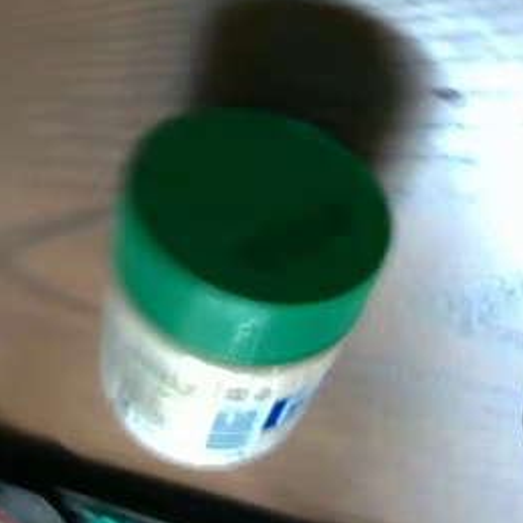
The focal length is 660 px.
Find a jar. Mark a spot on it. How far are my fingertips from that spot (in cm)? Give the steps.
Where the fingertips would meet: at (182, 417), depth ≈ 9.5 cm
Jar: at (255, 219), depth ≈ 14.1 cm
Ahead = object depth - fingertip depth = 14.1 - 9.5 = 4.6 cm
Right of the fingertips ≈ 1.6 cm
Down from the fingertips ≈ -2.6 cm
Total distance = √(ahead² + right² + down²) = √(4.6² + 1.6² + (-2.6)²) = 5.5 cm
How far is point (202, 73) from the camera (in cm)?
18.3
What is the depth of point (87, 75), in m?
0.203
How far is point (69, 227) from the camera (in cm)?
25.5
